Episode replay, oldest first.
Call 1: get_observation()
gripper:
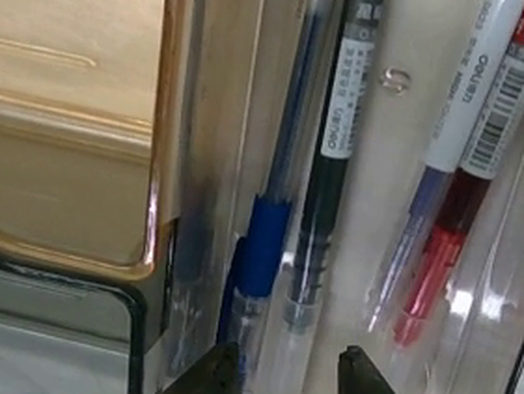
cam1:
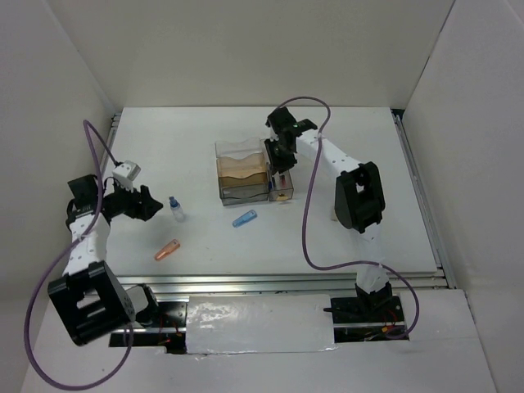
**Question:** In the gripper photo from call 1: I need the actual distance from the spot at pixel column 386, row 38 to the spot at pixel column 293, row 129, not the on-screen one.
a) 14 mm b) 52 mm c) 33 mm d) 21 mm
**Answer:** c

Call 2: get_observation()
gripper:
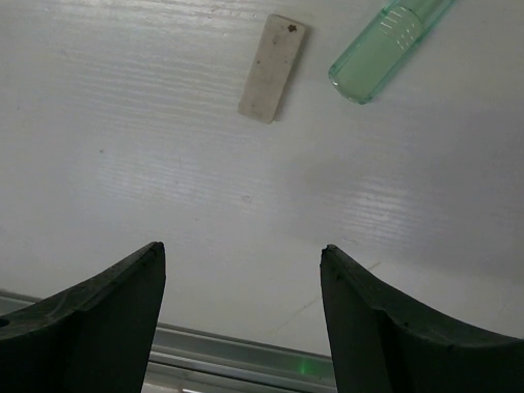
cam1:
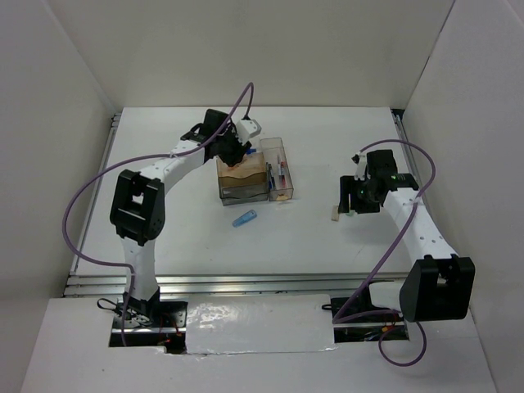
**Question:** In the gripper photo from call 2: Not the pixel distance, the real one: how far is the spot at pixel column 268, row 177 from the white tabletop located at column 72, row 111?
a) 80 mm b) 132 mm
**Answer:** b

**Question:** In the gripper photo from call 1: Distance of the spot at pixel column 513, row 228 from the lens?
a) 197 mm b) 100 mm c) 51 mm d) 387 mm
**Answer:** a

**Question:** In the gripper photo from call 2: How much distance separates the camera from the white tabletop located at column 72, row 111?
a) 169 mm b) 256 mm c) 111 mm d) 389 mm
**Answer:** b

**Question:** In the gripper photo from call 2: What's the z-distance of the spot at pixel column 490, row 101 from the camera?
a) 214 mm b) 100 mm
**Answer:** a

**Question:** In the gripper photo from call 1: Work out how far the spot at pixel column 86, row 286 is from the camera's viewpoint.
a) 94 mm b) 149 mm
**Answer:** b

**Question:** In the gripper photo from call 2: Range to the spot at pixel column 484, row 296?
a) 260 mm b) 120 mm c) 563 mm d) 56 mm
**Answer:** a

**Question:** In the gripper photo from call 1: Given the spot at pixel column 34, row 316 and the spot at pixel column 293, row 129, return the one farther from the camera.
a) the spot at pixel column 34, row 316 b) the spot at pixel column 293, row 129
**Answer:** a

